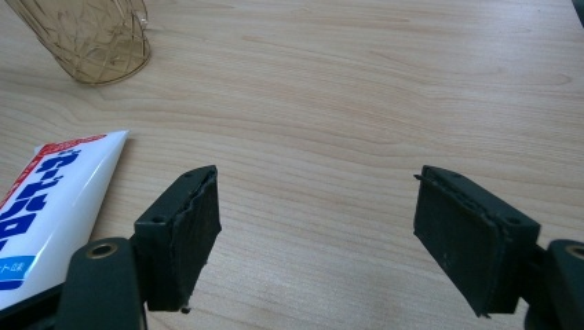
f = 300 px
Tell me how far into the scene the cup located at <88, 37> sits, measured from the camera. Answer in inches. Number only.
8.8
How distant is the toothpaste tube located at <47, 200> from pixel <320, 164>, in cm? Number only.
14.2
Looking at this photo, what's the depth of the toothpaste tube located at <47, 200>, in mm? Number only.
146
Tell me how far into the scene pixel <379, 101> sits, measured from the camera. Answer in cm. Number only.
21.0
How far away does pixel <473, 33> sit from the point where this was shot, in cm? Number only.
25.2
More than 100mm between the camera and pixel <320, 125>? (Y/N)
Y
